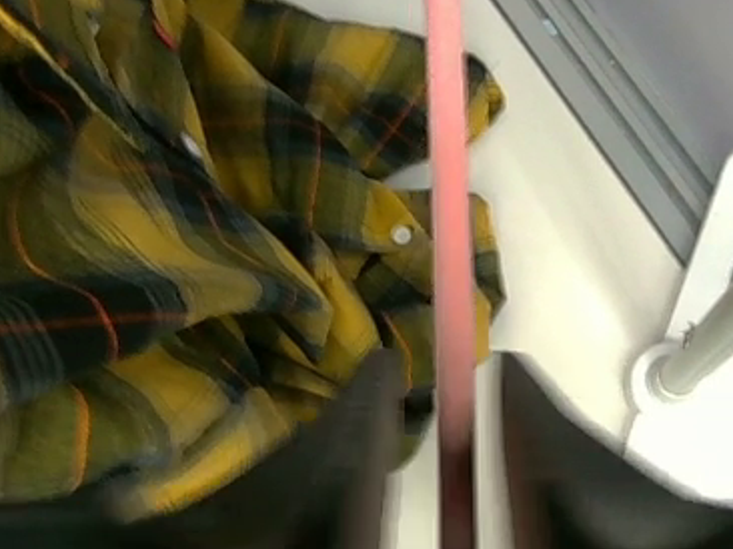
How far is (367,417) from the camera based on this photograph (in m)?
0.11

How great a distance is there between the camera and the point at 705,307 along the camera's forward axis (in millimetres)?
526

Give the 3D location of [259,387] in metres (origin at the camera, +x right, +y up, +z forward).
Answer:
(-0.050, -0.054, 0.381)

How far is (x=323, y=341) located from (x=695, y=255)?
28.1 cm

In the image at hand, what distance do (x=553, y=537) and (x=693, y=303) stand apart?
0.50 meters

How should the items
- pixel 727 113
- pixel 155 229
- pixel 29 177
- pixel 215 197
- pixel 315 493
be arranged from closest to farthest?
pixel 315 493
pixel 29 177
pixel 155 229
pixel 215 197
pixel 727 113

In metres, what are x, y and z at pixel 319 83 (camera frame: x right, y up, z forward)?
(-0.034, 0.144, 0.596)

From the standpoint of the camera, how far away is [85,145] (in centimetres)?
30.0

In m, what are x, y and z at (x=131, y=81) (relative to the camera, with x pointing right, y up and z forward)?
(-0.098, 0.081, 0.341)

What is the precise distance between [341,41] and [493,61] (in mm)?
126

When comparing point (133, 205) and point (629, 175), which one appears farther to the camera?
point (629, 175)

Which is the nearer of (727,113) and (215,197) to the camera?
(215,197)

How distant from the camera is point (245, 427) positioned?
0.35 meters

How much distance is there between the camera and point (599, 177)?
1.945 feet

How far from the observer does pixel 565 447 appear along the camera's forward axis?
0.314ft

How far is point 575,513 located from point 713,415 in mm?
503

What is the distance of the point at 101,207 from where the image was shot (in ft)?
0.94

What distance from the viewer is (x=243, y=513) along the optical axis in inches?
3.11

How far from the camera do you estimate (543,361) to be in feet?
1.81

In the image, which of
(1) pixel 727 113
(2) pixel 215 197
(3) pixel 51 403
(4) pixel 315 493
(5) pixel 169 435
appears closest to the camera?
(4) pixel 315 493

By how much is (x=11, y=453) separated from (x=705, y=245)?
1.545 feet

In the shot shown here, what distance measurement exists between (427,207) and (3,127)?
0.39m

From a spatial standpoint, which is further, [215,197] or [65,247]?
[215,197]
